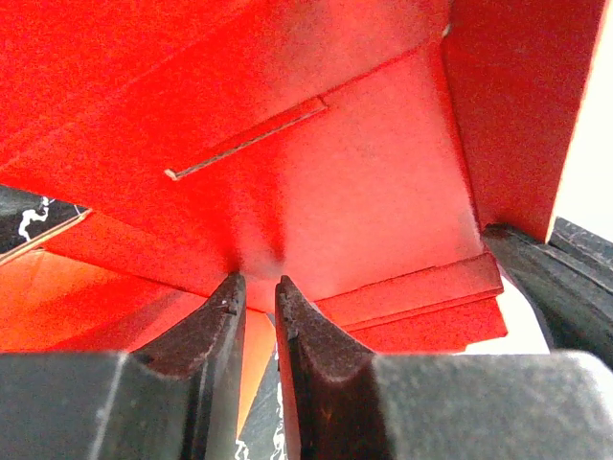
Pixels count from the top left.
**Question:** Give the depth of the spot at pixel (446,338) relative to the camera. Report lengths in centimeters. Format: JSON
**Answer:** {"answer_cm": 19.2}

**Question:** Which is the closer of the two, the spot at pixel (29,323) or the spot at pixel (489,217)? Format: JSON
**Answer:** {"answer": "spot at pixel (29,323)"}

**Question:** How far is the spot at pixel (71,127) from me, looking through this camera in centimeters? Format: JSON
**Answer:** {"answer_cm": 6.2}

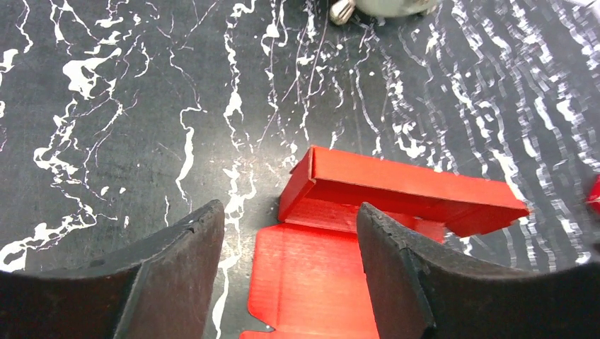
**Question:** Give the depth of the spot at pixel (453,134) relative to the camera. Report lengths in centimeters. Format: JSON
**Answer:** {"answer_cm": 35.3}

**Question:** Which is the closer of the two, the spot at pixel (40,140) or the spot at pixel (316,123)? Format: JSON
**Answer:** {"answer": "spot at pixel (40,140)"}

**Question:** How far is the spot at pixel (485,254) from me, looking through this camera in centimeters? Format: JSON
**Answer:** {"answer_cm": 29.9}

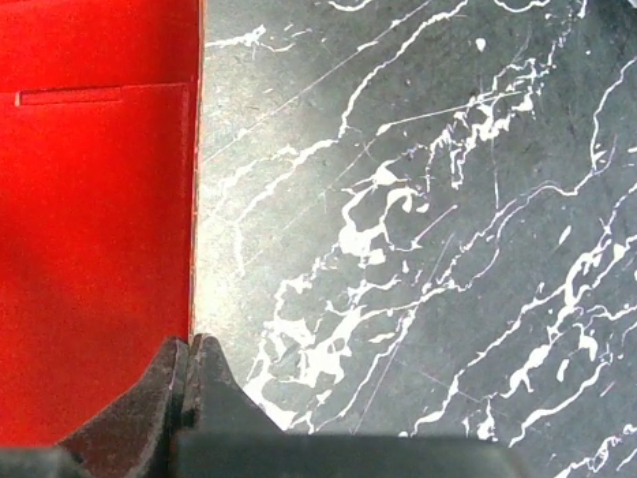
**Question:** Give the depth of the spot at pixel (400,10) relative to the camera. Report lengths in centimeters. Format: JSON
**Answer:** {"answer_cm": 25.6}

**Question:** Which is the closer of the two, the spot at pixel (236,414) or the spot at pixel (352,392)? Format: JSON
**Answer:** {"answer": "spot at pixel (236,414)"}

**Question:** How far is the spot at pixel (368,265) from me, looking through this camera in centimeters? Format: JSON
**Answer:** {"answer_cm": 25.9}

